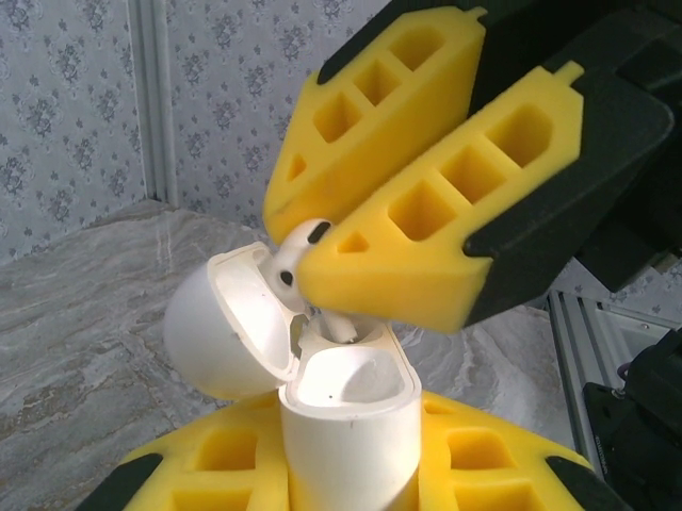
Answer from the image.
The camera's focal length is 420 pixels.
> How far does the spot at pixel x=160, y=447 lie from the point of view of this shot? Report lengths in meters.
0.066 m
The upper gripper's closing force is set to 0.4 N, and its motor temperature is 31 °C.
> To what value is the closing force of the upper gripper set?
It is set to 0.4 N.
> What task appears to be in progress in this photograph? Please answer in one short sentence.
An earbud is being handled at its open charging case, either being inserted or removed.
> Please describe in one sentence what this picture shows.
Yellow and black gripper fingers hold a white earbud above an open white case, which is itself held by another set of yellow fingers over a grey, marble-patterned surface.
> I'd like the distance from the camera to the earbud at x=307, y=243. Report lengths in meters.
0.094 m
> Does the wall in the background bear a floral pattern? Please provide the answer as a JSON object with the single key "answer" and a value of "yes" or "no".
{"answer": "yes"}
